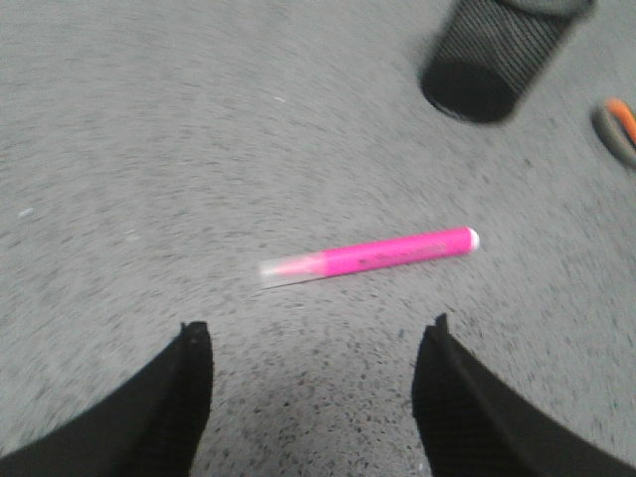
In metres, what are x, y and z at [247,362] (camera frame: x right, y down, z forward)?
(-0.034, 0.070, 0.238)

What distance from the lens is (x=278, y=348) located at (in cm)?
24.5

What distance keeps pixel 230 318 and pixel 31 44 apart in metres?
0.25

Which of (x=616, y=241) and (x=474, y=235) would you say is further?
(x=616, y=241)

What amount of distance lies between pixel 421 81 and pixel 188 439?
0.35 m

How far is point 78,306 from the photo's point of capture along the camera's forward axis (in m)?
0.24

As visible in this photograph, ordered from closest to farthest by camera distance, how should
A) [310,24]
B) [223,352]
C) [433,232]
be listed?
[223,352] < [433,232] < [310,24]

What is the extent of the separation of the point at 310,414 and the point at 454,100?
249 mm

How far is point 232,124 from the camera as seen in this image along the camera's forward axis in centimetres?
33.2

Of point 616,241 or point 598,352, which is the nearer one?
point 598,352

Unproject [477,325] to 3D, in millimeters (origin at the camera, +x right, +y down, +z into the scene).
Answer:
(88, 59, 272)

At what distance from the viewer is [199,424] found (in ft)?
0.32

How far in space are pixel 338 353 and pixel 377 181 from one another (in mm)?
123

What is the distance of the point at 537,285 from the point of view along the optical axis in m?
0.29

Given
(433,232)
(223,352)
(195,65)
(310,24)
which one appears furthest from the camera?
(310,24)

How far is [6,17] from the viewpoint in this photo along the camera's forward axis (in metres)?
0.36

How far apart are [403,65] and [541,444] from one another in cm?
37.4

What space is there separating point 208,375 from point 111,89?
0.926 feet

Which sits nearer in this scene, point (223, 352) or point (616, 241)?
point (223, 352)

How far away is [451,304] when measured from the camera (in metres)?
0.28

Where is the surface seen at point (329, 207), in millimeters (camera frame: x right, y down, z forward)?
(7, -7, 304)

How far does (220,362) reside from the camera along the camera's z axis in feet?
0.78

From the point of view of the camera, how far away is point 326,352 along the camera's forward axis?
248 millimetres
